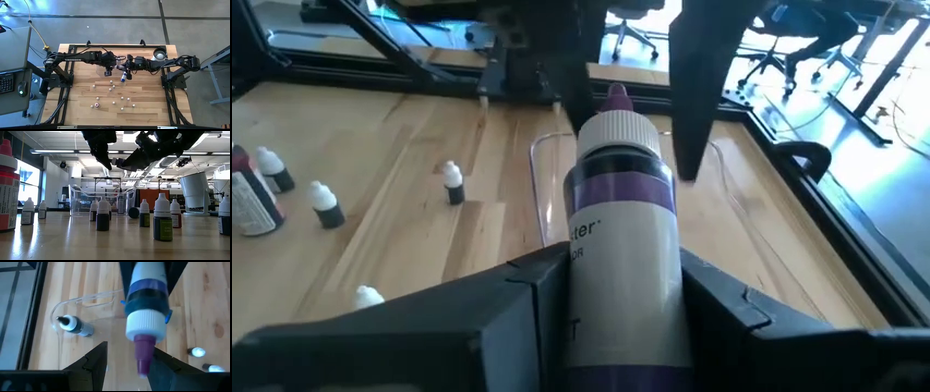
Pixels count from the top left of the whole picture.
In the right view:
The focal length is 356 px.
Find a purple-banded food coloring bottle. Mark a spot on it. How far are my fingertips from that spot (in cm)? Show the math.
Where the fingertips would meet: at (621, 257), depth: about 10.9 cm
Purple-banded food coloring bottle: at (620, 207), depth: about 8.9 cm
Forward = object depth - fingertip depth = 8.9 - 10.9 = -2.0 cm
Right of the fingertips: about -0.2 cm
Down from the fingertips: about -1.6 cm
Distance = sqrt(forward^2 + right^2 + down^2) = sqrt((-2.0)^2 + (-0.2)^2 + (-1.6)^2) = 2.6 cm
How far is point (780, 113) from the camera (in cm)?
257.0
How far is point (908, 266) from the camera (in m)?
1.571
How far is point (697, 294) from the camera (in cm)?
7.7
